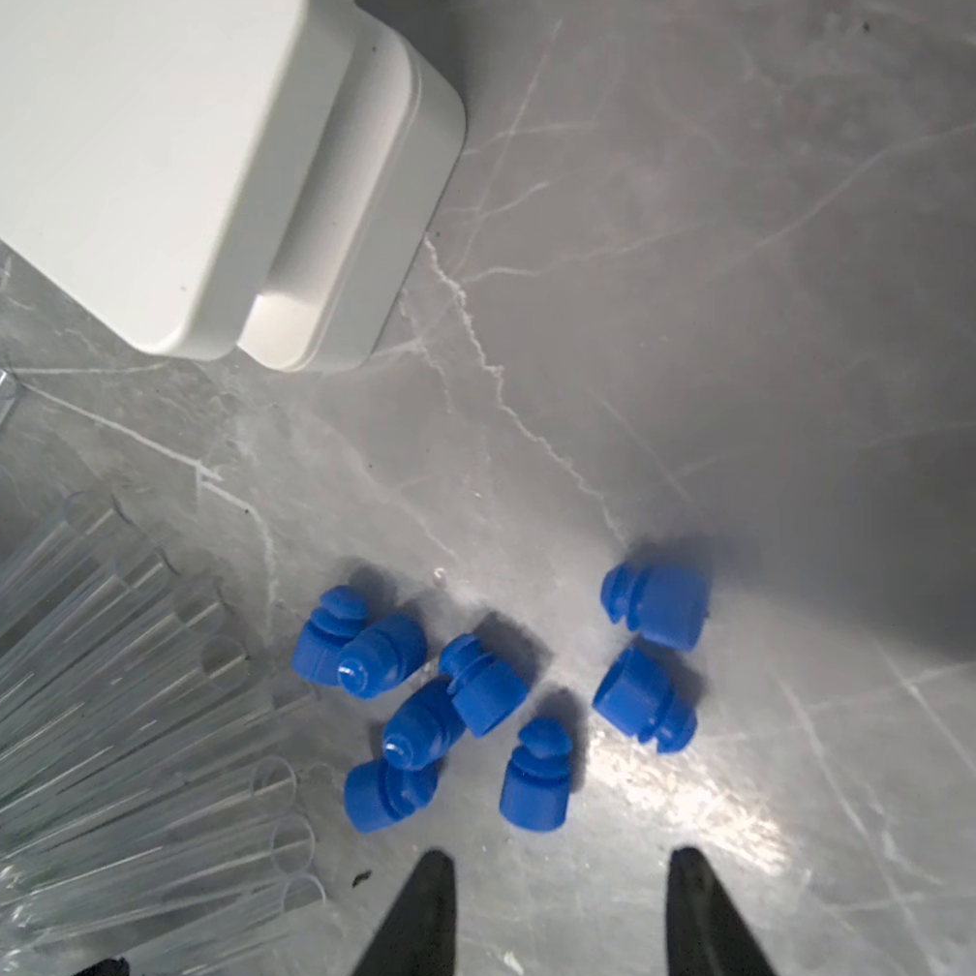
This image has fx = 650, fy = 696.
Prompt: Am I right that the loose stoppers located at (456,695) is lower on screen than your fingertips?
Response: no

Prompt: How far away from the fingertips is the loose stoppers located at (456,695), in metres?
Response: 0.058

